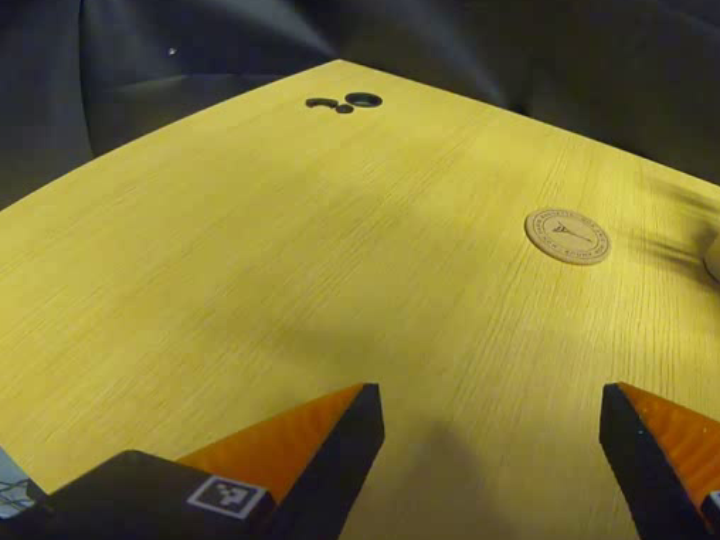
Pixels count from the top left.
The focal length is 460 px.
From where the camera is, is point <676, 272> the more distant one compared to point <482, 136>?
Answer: No
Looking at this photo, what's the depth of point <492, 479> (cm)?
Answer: 21.8 cm from the camera.
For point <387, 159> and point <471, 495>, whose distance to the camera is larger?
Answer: Point <387, 159> is more distant.
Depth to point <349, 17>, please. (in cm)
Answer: It's 61.2 cm away.
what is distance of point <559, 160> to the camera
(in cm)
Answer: I'd say 51.9 cm.
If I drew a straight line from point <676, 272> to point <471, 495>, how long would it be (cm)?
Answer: The distance is about 31.8 cm.
